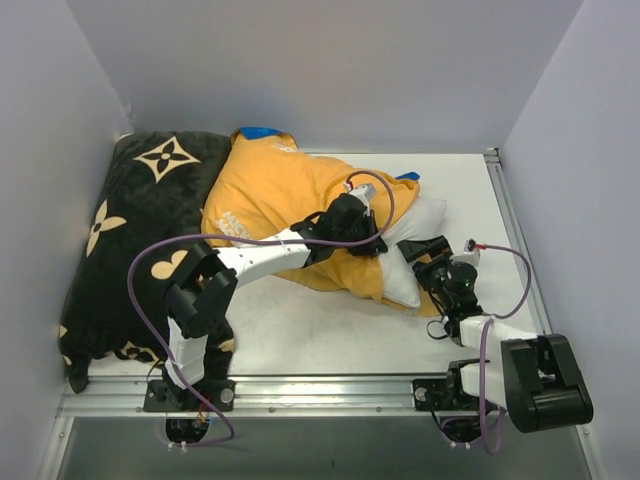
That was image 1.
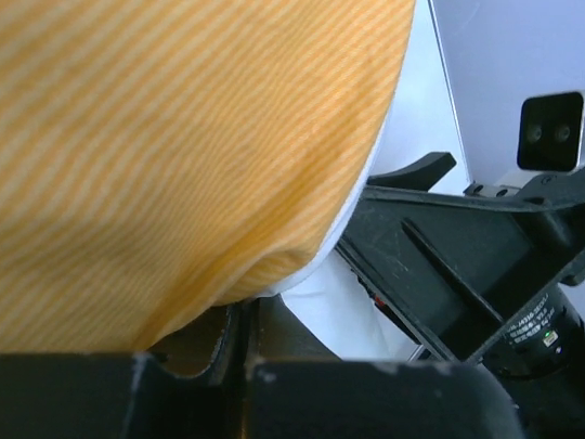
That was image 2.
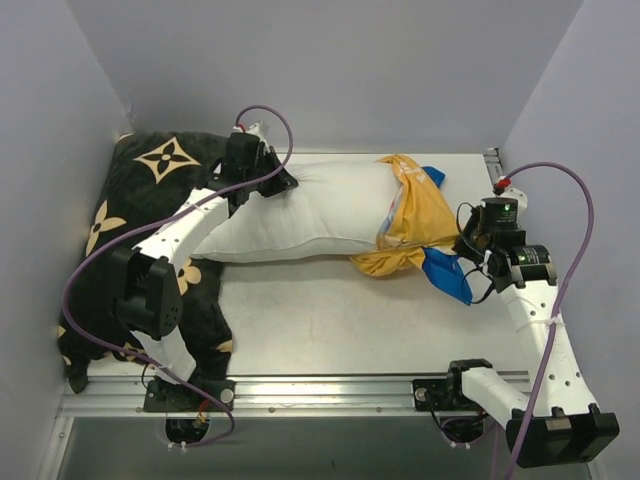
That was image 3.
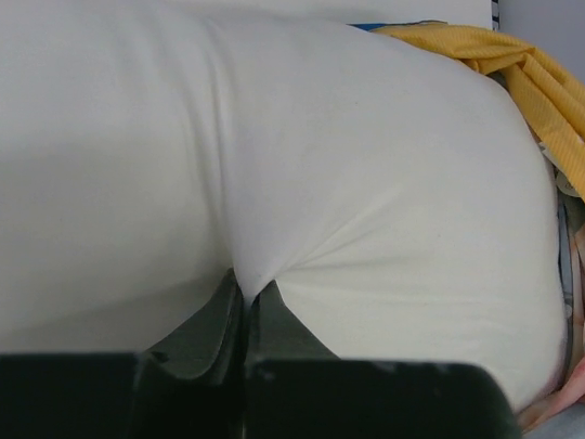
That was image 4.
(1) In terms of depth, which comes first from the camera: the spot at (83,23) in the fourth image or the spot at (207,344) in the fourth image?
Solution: The spot at (207,344) in the fourth image is closer.
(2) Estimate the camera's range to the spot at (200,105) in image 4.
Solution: 18.6 cm, roughly.
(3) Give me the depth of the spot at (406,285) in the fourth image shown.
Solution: Depth: 20.8 cm.
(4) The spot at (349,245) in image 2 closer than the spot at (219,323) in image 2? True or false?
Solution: false
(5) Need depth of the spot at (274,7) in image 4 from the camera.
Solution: 39.7 cm from the camera.
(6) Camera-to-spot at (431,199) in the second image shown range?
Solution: Approximately 16.0 cm.
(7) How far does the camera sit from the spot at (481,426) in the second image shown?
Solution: Depth: 3.1 cm.
